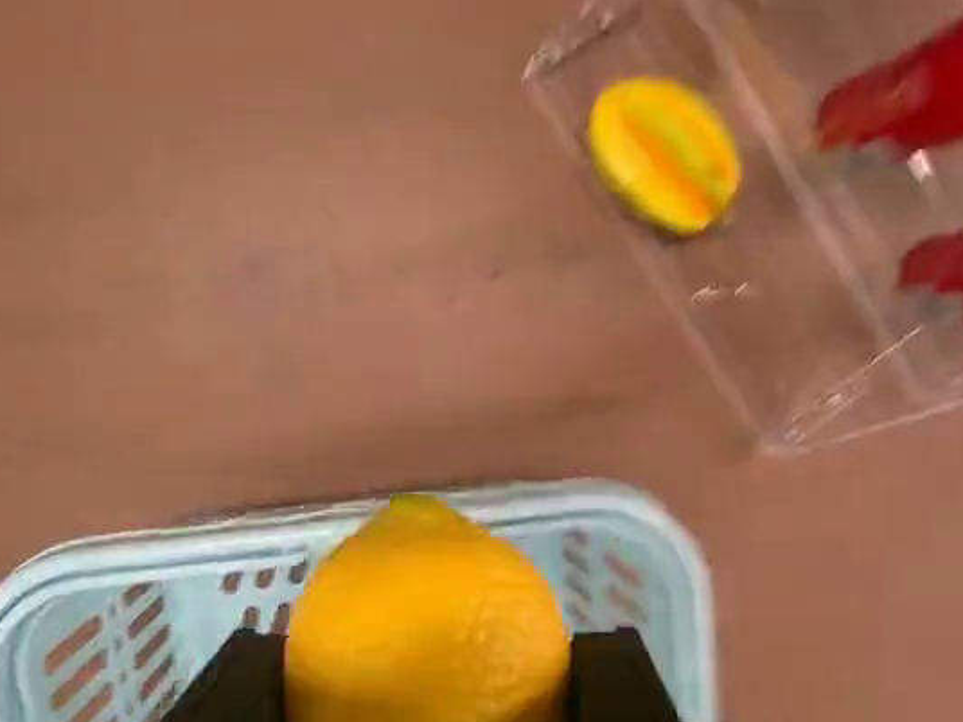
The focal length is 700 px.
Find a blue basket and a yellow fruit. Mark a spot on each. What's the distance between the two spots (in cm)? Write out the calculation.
Blue basket: pixel (78, 651), depth ≈ 34.4 cm
Yellow fruit: pixel (426, 656), depth ≈ 11.8 cm
Difference in the image plane ≈ 20.5 cm
Depth difference = 34.4 − 11.8 = 22.6 cm
Total distance = √(difference in the image plane² + depth difference²) = √(20.5² + 22.6²) = 30.5 cm
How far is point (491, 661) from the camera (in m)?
0.119
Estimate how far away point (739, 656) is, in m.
0.523
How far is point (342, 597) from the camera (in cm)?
12.7
